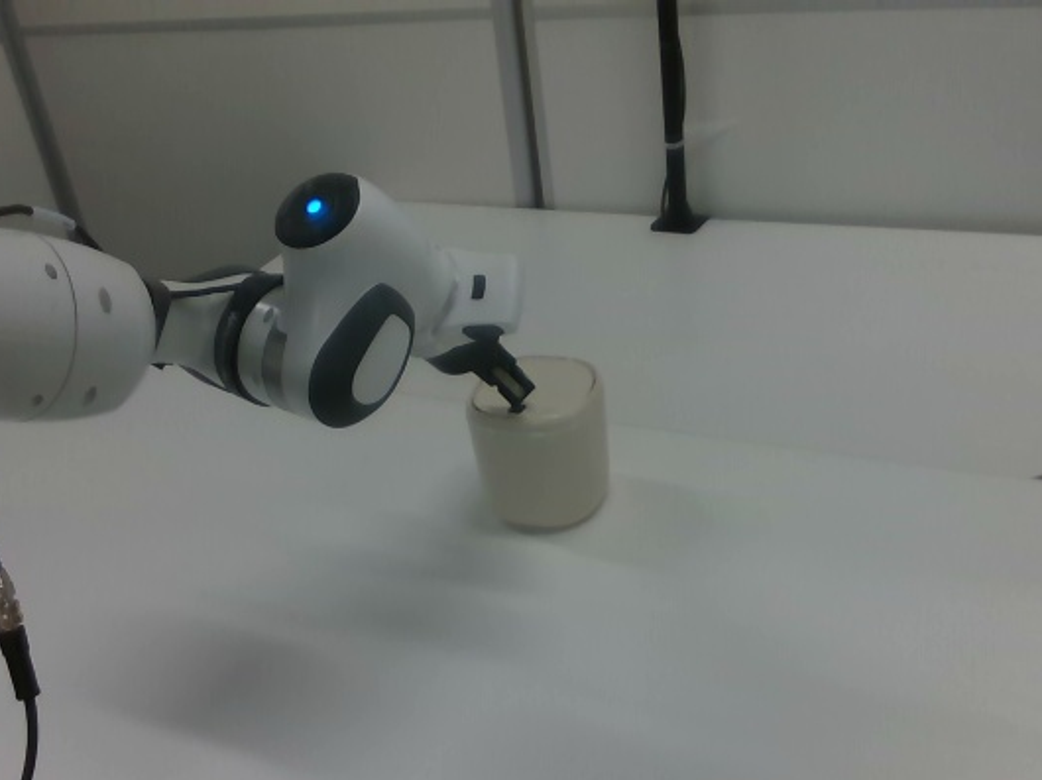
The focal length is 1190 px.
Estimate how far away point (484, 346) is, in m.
1.01
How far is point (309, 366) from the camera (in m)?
0.85
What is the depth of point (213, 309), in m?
0.90
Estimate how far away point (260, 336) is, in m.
0.88
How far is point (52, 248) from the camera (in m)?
0.67
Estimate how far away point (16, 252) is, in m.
0.65
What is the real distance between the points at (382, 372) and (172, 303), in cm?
15.9
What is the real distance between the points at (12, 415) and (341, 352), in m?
0.25
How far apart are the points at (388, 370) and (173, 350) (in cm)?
15.9
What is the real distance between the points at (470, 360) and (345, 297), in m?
0.18
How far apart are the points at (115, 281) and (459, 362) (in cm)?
37.5
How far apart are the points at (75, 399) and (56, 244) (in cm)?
8.8
